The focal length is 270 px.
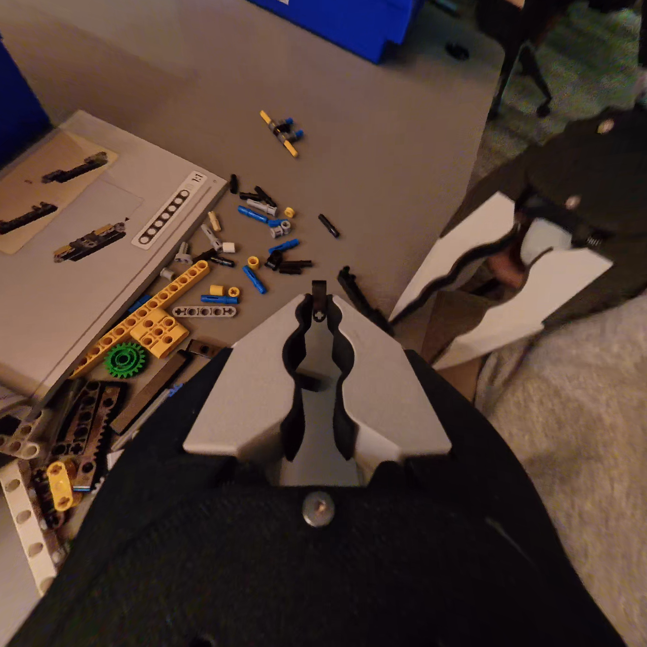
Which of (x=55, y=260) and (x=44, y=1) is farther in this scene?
(x=44, y=1)

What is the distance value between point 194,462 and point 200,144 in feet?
0.852

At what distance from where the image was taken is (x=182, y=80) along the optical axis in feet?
0.820

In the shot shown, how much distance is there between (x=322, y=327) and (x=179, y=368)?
0.097 m

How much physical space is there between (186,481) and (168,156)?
0.246 meters

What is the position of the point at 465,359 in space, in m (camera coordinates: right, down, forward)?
(0.086, 0.022, 0.164)

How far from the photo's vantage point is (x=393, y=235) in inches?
9.39

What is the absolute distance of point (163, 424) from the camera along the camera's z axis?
69 millimetres

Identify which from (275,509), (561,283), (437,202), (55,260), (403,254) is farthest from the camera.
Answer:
(437,202)

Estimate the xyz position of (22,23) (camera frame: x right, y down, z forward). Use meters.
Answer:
(-0.260, -0.260, 0.235)

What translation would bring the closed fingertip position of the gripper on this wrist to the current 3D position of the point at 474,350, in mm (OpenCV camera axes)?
(89, 30, 7)

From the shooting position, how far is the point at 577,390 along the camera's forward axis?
16.4cm

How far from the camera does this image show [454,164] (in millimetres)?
285

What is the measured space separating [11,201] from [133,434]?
0.581 ft

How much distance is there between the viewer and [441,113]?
0.309 m

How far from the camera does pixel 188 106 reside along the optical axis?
241mm

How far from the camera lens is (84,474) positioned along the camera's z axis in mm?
138

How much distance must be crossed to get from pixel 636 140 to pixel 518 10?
2.091 metres

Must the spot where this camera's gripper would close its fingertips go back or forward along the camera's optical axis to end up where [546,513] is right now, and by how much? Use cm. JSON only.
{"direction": "back", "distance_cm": 9.9}

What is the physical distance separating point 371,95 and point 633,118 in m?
0.239

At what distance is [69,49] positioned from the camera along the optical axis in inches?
9.27

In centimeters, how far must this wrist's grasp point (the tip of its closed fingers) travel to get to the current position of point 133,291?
12.2

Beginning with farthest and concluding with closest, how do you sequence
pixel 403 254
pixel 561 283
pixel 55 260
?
pixel 403 254 → pixel 55 260 → pixel 561 283

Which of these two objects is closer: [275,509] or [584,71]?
[275,509]

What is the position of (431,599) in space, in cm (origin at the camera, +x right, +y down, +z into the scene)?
(1.6, 4.1, 4.0)

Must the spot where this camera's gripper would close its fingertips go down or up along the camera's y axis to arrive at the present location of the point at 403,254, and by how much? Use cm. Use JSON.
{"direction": "up", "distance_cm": 4.5}

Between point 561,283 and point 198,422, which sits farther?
point 561,283
